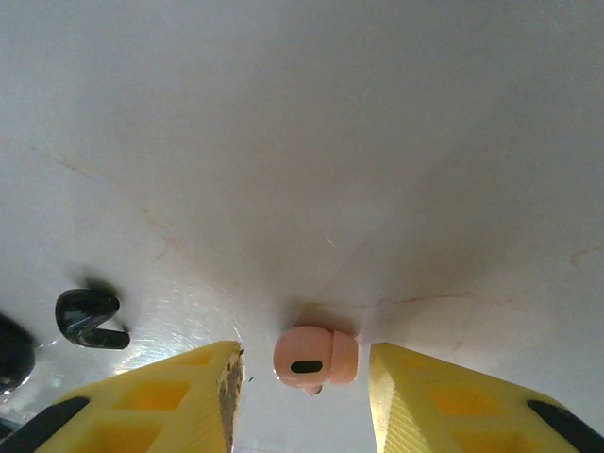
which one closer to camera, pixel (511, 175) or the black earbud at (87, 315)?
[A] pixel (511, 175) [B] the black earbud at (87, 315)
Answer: A
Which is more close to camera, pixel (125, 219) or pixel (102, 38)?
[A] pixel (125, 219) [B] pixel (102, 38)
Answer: B
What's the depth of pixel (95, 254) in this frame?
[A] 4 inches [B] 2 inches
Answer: A
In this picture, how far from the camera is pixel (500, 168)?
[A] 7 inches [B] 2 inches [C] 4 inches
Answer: B
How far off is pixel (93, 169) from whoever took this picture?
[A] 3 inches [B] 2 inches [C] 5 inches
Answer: A
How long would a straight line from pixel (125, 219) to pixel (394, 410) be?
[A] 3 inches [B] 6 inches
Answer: A
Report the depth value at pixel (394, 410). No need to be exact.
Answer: 3 inches
